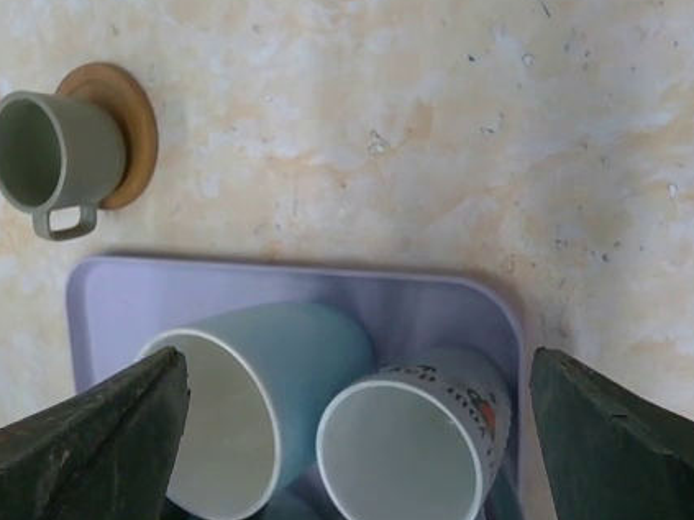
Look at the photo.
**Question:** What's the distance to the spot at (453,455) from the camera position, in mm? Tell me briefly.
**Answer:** The camera is separated from the spot at (453,455) by 229 mm.

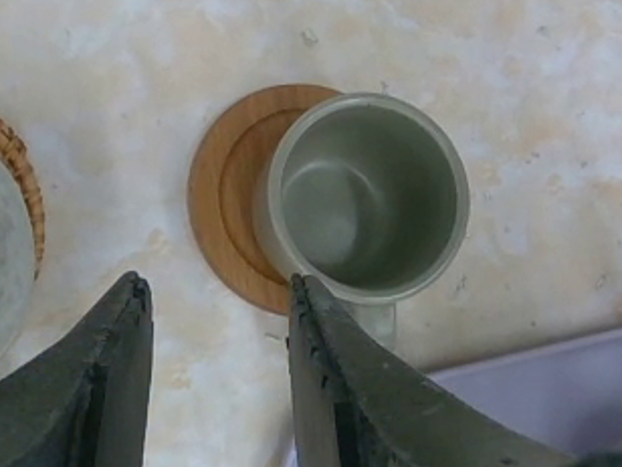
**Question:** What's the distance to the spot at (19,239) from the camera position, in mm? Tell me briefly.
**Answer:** The camera is separated from the spot at (19,239) by 214 mm.

